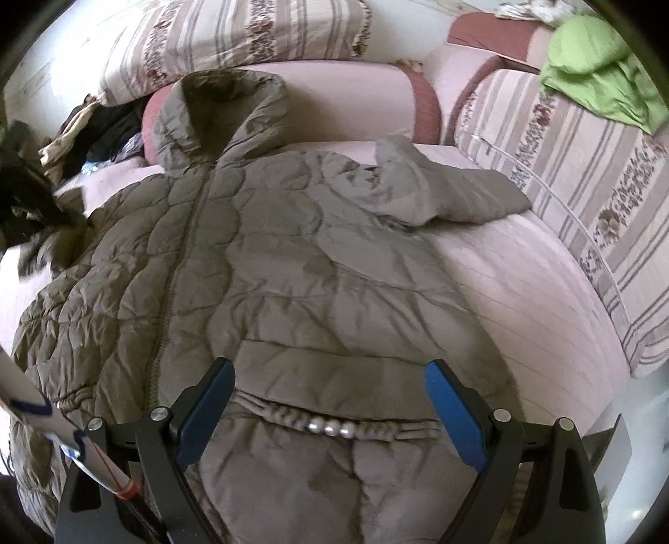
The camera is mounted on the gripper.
The distance between the lens and the spot at pixel (244, 476) is 4.3 inches.
The spot at pixel (409, 390) has a depth from the camera of 5.9 inches.
Between the spot at pixel (247, 415) and the spot at pixel (239, 286), the lens is nearest to the spot at pixel (247, 415).
Looking through the camera, the spot at pixel (192, 396) is about 3.0 inches away.
Depth-wise, the spot at pixel (267, 233) exceeds the spot at pixel (261, 267) by 1.8 inches.
